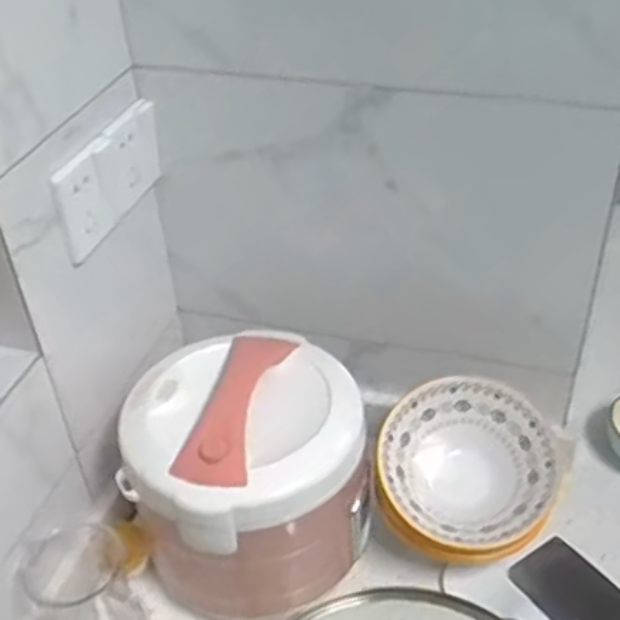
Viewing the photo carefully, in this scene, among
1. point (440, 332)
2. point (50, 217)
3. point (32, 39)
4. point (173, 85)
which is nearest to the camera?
point (32, 39)

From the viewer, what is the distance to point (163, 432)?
73.5cm

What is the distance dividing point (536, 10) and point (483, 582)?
1.803ft

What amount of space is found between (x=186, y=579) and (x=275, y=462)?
0.177 meters

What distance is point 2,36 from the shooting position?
2.052ft

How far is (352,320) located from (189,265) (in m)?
0.198

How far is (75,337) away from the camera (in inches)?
37.77

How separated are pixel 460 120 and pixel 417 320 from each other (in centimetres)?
24.7

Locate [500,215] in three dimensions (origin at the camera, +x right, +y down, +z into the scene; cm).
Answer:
(18.4, -9.1, 79.3)

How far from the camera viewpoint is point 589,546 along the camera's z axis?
87.9cm

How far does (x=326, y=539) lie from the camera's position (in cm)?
79.5

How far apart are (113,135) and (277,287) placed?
257 mm

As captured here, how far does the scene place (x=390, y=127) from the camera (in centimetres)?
77.5

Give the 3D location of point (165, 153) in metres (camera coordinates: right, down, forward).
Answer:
(-0.152, -0.164, 0.874)

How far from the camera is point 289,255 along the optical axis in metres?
0.918

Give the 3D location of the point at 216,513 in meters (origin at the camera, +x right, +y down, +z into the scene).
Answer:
(-0.078, 0.170, 0.679)

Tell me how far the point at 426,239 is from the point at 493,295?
0.093m

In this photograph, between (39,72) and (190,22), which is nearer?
(39,72)

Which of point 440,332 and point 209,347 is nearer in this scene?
point 209,347

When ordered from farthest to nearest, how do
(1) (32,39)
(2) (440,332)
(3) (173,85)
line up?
(2) (440,332) > (3) (173,85) > (1) (32,39)

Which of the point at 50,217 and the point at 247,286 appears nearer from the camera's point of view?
the point at 50,217

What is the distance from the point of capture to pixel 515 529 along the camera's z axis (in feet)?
2.459

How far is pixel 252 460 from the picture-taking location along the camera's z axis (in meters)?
0.706
